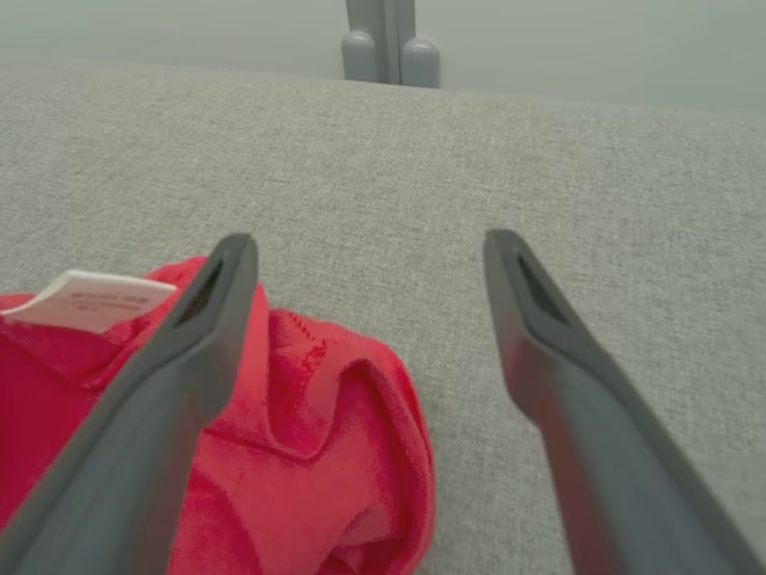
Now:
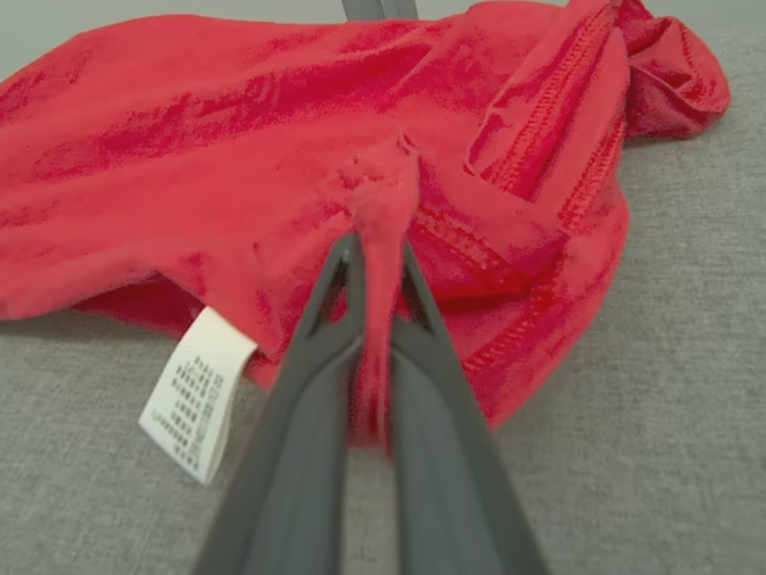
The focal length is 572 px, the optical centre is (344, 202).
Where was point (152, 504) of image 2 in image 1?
hidden
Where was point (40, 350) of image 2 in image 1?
out of view
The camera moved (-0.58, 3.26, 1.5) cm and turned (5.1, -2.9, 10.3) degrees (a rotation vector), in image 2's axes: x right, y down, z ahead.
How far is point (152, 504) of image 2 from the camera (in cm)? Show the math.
Match in image 1: hidden, so can't triangulate
Depth ≈ 14.2 cm
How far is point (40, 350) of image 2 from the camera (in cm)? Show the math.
Match in image 1: out of view, so can't triangulate
Depth ≈ 19.5 cm
